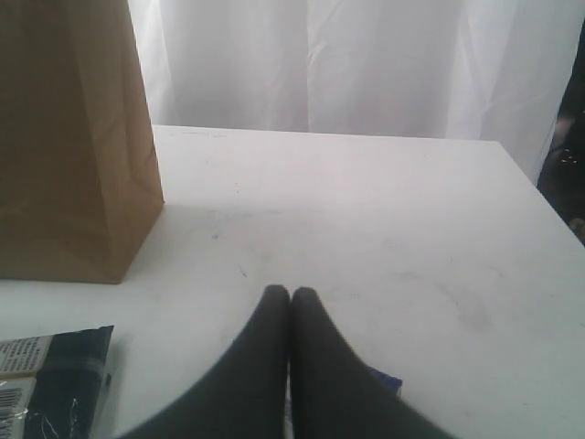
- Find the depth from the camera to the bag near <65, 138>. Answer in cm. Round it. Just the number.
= 34
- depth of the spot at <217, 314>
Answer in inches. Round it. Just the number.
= 15
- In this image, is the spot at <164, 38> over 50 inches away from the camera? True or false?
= false
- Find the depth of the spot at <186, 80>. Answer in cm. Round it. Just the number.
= 78
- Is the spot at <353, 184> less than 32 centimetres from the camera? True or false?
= false
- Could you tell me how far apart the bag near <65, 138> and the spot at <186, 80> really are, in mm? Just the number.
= 467
